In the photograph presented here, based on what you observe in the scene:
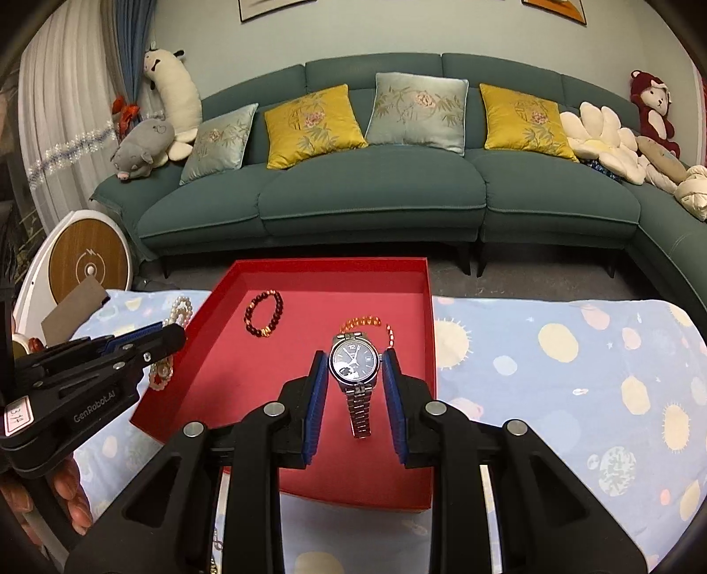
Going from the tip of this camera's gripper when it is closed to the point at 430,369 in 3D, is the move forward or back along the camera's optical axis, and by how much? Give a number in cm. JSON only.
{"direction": "forward", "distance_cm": 6.7}

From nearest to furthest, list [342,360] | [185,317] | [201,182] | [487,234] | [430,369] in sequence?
[342,360] → [185,317] → [430,369] → [487,234] → [201,182]

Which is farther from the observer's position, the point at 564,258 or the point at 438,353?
the point at 564,258

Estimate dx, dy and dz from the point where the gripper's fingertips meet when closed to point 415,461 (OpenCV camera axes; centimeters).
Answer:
(1.5, 1.0, -6.9)

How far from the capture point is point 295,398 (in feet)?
0.27

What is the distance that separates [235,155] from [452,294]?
3.566ft

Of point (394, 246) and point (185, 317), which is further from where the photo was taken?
point (394, 246)

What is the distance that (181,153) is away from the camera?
3.686 feet

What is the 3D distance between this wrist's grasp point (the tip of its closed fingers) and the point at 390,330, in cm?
13.9

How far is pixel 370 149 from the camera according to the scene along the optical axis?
0.95m

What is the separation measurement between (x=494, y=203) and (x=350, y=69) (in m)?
1.01

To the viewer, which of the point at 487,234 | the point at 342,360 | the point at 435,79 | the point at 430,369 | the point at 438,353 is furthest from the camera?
the point at 435,79

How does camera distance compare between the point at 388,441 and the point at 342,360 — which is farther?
the point at 388,441

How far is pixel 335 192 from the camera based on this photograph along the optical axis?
759mm

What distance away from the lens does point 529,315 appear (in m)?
0.26

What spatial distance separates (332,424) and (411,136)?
1064 millimetres

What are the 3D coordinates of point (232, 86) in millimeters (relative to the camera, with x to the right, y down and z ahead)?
(-712, -1175, 1162)

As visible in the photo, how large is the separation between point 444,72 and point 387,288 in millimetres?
1310

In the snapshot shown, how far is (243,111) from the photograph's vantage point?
107.4 cm

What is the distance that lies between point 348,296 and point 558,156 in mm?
1080

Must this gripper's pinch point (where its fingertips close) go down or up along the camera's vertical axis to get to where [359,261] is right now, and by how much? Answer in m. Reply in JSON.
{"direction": "up", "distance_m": 0.064}

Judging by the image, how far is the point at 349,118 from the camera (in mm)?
1012

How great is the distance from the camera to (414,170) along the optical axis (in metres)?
0.76

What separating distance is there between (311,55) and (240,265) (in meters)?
1.42

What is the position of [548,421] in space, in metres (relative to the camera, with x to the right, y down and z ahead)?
(0.164, 0.114, 0.165)

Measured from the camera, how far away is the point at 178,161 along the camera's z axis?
3.736 ft

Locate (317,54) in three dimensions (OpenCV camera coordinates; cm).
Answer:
(-19.5, -124.5, 105.5)
